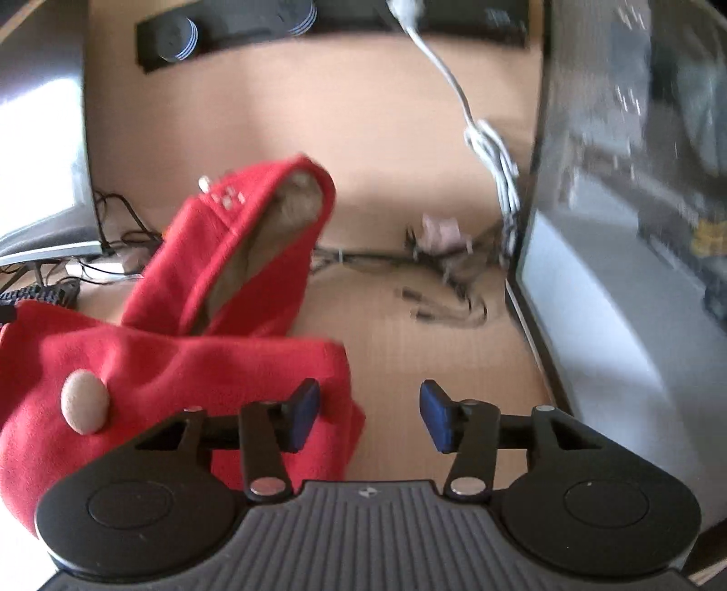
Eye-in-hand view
As for pixel column 607, row 338 and pixel column 625, row 217, the farther away is pixel column 625, row 217.
Between pixel column 132, row 135 and pixel column 88, row 174, the more distant from the lens is pixel column 132, row 135.
In the real scene, pixel column 625, row 217 and the wooden desk at column 409, row 337 are separated by 28 centimetres, point to point.
The camera is separated from the wooden desk at column 409, row 337 by 35 centimetres.
The direct distance between pixel column 626, row 359 and pixel column 88, row 174 works out to 54 centimetres.
Pixel column 504, row 76 lies at roughly 30 centimetres from the camera.
